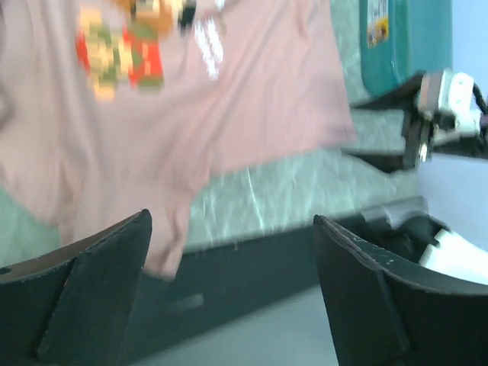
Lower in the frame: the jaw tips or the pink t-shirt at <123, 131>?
The jaw tips.
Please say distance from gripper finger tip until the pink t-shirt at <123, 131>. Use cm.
25.8cm.
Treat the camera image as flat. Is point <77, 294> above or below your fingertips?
Below.
